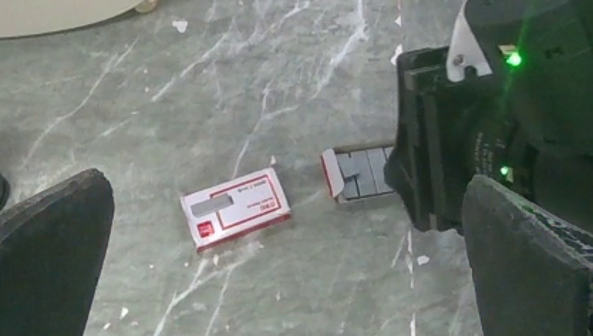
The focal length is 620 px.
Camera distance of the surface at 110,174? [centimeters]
Maybe 44.2 cm.
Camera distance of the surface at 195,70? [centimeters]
Maybe 47.6 cm.
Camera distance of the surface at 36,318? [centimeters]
Maybe 11.2 cm.
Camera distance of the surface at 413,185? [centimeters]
Maybe 34.1 cm.
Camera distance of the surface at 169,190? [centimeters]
Maybe 44.1 cm.
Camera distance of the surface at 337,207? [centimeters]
Maybe 45.0 cm.
